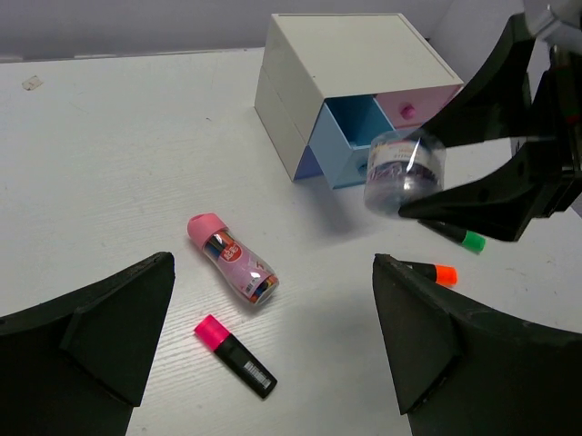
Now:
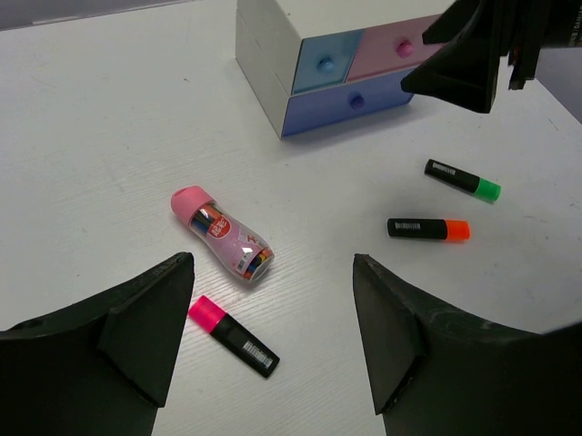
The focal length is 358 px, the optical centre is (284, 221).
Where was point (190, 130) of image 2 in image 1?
[209, 163]
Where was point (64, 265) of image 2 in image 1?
[81, 275]
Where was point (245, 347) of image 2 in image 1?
[245, 367]
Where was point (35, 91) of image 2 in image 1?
[72, 115]
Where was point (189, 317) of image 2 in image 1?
[195, 333]
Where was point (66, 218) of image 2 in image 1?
[88, 231]
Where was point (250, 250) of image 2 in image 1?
[258, 275]
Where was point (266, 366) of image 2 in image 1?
[265, 387]
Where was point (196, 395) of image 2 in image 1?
[196, 410]
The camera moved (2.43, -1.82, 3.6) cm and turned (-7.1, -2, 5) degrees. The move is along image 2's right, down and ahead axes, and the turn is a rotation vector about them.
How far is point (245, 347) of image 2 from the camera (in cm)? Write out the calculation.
Match in image 1: (245, 367)
Lens distortion: small
With the camera's turn undone = (245, 367) rotated by (7.1, 2, -5) degrees = (269, 319)
Parallax in y = 319 − 347 = -28 px
Pixels from centre = 319 − 221 = 98 px
Depth = (focal length × move down − pixels from centre × move ahead) ÷ parallax = (358 × (-1.82) − 98 × 3.6) ÷ (-28) = (-651.56 − 352.8) ÷ (-28) = -1004.36 ÷ (-28) = 35.9 cm
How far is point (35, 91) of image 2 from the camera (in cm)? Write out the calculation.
Match in image 1: (72, 115)
Lens distortion: small
With the camera's turn undone = (72, 115) rotated by (7.1, 2, -5) degrees = (70, 87)
Parallax in x = 70 − 35 = 35 px
Pixels from centre = 70 − 284 = -214 px
Depth = (focal length × move right − pixels from centre × move ahead) ÷ parallax = (358 × 2.43 − (-214) × 3.6) ÷ 35 = (869.94 − (-770.4)) ÷ 35 = 1640.34 ÷ 35 = 46.9 cm
